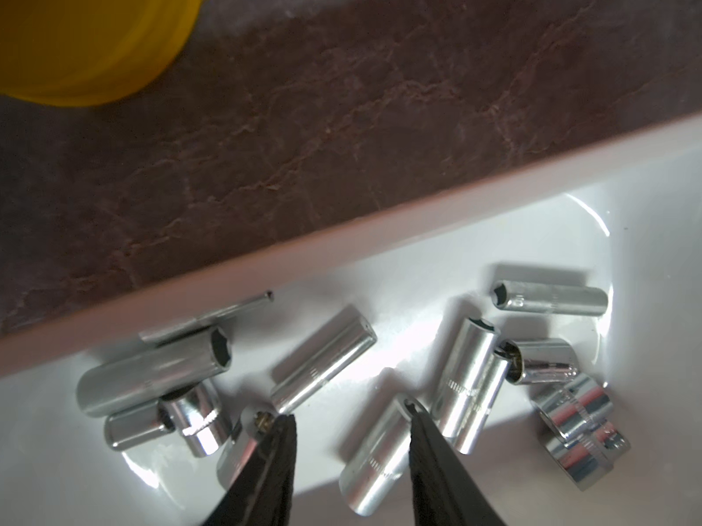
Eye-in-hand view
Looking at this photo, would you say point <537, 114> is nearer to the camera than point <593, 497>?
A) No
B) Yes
B)
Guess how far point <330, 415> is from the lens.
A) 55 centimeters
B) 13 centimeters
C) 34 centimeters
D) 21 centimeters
B)
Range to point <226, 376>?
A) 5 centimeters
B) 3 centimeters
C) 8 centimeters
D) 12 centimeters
D)
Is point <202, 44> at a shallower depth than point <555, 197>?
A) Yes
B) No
A)
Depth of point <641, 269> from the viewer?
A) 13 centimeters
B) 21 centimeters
A)
